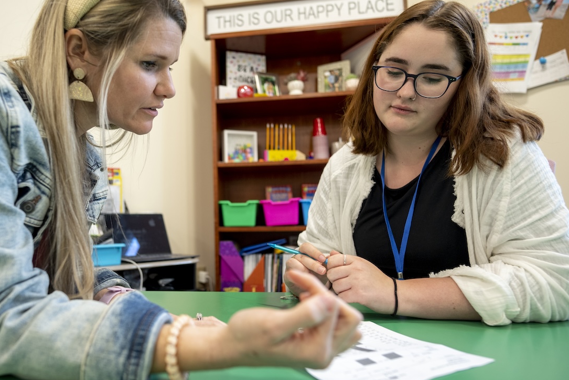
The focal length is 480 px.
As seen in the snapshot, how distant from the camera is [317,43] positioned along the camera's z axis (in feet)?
9.37

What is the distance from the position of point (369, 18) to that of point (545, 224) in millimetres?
1848

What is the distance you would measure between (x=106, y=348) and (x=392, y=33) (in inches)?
41.5

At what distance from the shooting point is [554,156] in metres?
2.31

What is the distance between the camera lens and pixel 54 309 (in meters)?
0.50

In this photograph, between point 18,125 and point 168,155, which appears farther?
point 168,155

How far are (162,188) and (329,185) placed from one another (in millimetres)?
1622

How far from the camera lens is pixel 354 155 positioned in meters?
1.37

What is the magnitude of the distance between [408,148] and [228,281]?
1.59 m

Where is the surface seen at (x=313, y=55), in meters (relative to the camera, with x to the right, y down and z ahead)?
(0.16, -0.83, 3.02)

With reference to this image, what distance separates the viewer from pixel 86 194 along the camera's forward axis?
0.97m

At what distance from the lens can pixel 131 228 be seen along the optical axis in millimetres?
2367

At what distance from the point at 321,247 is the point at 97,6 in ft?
2.64

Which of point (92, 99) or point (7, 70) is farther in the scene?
point (92, 99)

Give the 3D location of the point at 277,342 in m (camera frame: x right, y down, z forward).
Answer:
(-0.01, 0.15, 0.47)

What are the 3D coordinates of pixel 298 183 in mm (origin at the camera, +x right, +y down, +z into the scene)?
(67, -39, 2929)

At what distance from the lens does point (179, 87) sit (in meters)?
2.85

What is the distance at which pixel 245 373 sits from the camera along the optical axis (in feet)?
1.88

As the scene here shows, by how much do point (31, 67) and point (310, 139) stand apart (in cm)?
228

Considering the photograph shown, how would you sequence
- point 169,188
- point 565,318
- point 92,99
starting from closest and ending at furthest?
point 92,99, point 565,318, point 169,188

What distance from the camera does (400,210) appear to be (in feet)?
4.08

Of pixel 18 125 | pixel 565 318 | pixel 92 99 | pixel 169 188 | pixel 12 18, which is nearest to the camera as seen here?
pixel 18 125

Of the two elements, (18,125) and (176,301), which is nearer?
(18,125)
